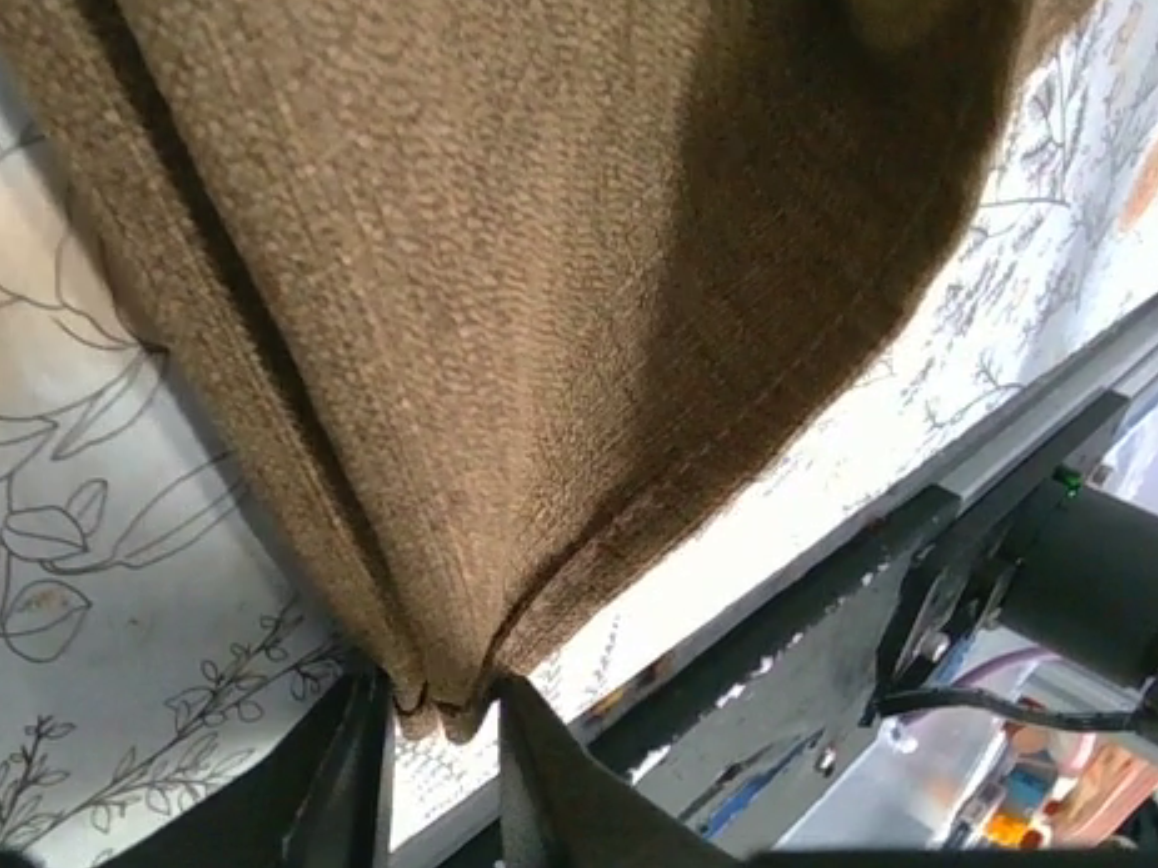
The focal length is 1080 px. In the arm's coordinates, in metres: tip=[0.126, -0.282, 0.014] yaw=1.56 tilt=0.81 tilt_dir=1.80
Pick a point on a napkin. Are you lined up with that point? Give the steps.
Napkin: at (561, 261)
Going straight down, the gripper lands at: (432, 684)
Error right in the image ≈ 0.023 m
Error up in the image ≈ 0.053 m
Image right, in the arm's axes = (cos(yaw), sin(yaw)) = (cos(1.56), sin(1.56)) = (0.011, 1.000)
Image up, in the arm's axes = (-sin(yaw), cos(yaw)) = (-1.000, 0.011)
Move = error right * image right + error up * image up = 0.023 * (0.011, 1.000) + 0.053 * (-1.000, 0.011) = (-0.053, 0.024) m
Goal = tip + move = (0.126, -0.282) + (-0.053, 0.024) = (0.073, -0.258) m
Length of the move = sqrt((-0.053)^2 + 0.024^2) = 0.058 m
Lined up (within 0.02 m)? 0.058 >= 0.02, so no
